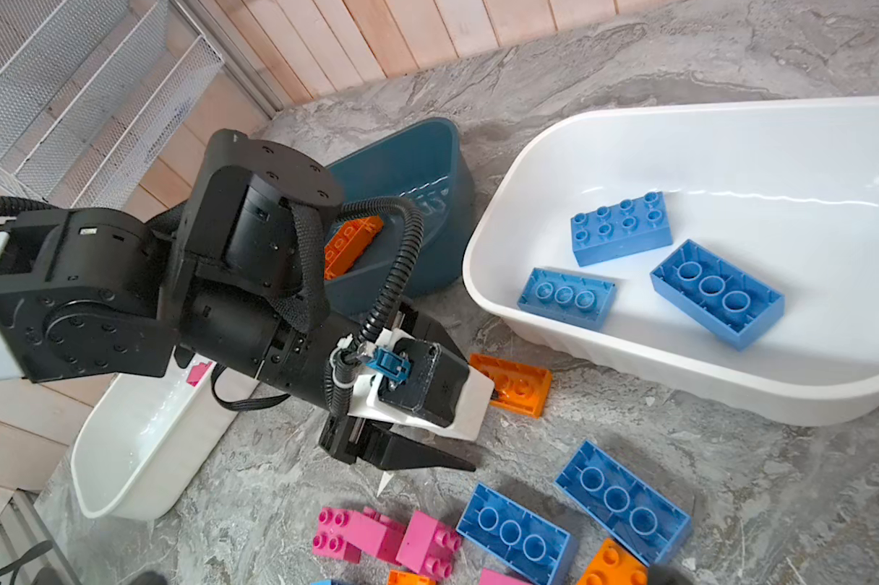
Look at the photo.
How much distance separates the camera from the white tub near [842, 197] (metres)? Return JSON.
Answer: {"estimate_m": 0.286}
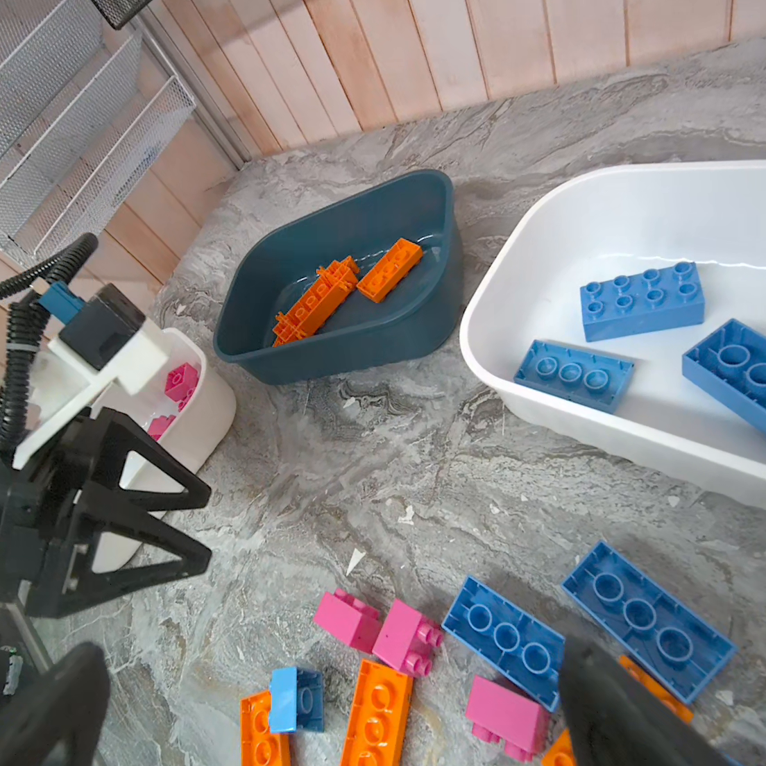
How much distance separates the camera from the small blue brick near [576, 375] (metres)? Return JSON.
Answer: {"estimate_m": 0.303}
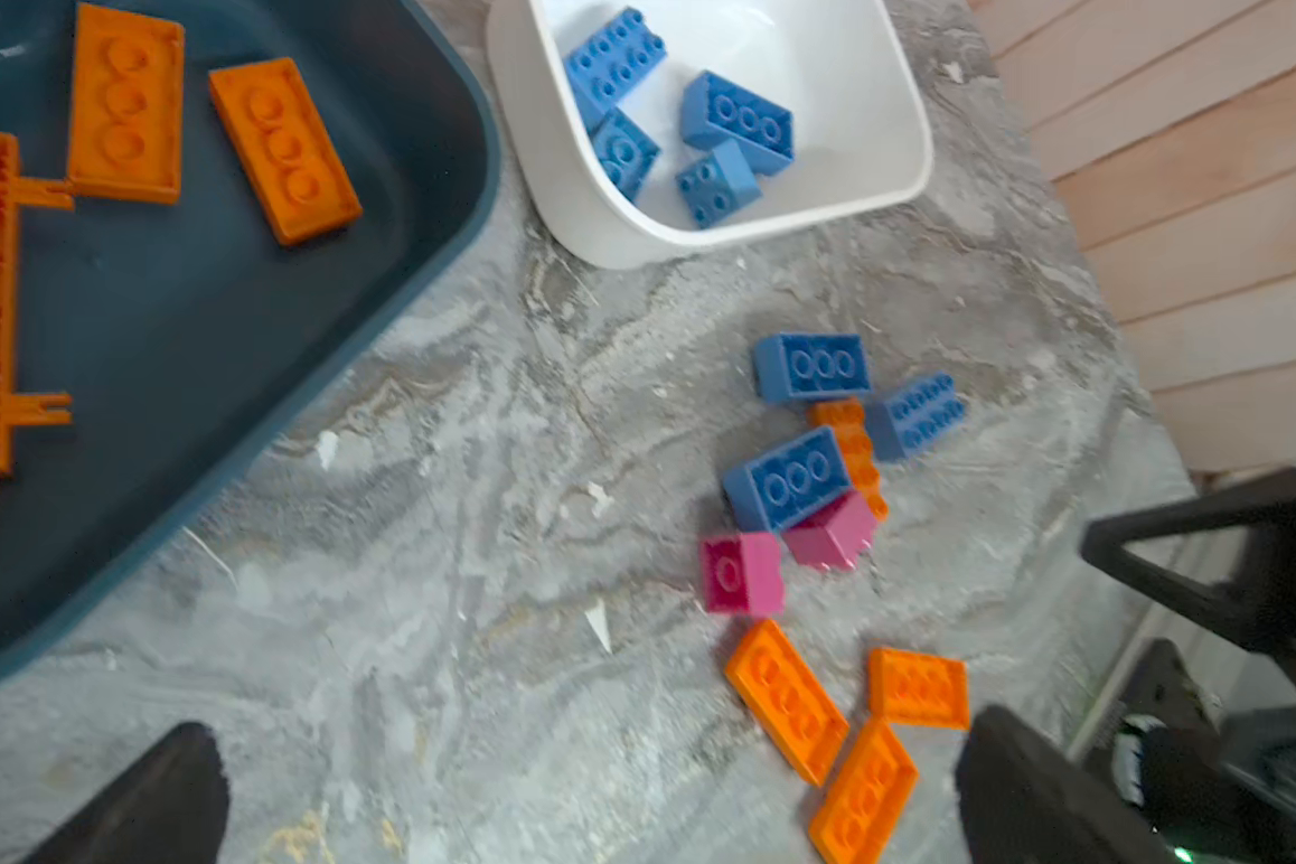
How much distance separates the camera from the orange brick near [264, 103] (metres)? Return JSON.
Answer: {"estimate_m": 0.288}
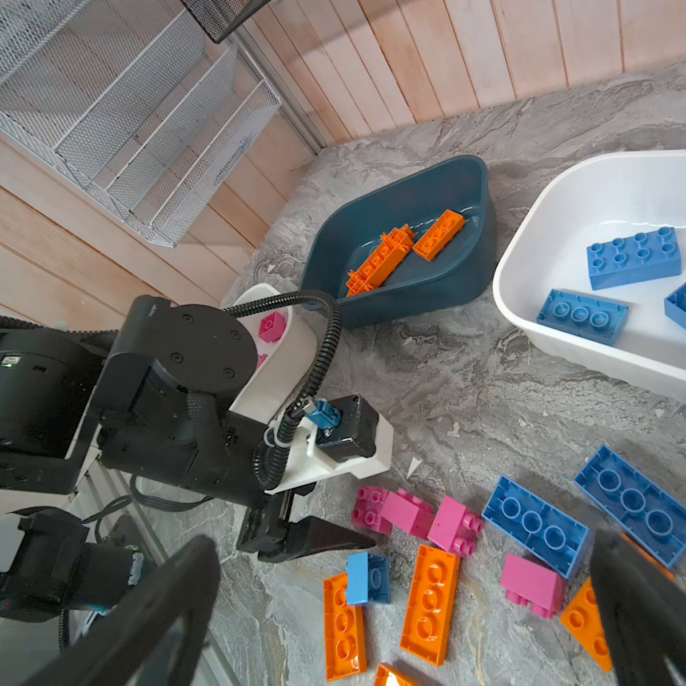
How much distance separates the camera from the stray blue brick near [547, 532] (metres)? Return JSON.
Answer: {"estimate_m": 0.250}
